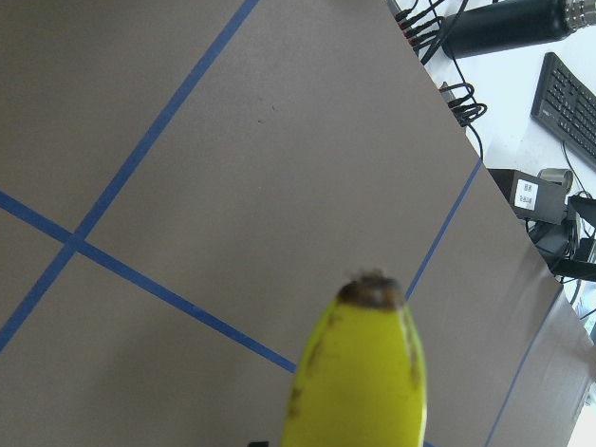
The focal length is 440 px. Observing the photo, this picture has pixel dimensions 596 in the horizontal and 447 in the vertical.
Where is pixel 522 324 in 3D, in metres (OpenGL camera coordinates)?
(0.418, -0.188, -0.820)

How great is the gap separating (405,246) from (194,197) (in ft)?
1.01

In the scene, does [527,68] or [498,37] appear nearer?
[498,37]

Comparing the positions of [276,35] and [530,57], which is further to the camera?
[530,57]

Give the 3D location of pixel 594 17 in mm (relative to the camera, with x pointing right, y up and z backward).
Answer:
(394, 274, -583)

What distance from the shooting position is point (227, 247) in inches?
16.90

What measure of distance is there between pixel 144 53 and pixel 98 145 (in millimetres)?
85

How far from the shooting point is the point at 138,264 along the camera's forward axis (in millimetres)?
380

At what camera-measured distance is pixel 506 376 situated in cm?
81.1

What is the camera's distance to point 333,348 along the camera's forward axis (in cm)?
16.0

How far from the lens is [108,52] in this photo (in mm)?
344

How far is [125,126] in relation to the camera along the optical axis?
1.177 feet

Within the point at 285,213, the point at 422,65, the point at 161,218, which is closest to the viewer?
the point at 161,218

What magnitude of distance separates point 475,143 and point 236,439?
0.63 metres

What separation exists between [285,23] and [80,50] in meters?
0.19

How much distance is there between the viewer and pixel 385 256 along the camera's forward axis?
56.9cm

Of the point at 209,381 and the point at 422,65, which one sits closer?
the point at 209,381

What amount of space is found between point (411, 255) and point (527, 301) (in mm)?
363

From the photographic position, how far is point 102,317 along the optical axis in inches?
14.47

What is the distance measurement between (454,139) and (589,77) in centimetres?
74.1

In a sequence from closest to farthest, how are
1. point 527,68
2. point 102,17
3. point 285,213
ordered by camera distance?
point 102,17, point 285,213, point 527,68

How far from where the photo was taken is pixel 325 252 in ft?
1.66

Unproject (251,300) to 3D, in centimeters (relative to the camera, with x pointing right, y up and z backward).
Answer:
(-4.8, -8.0, -45.5)
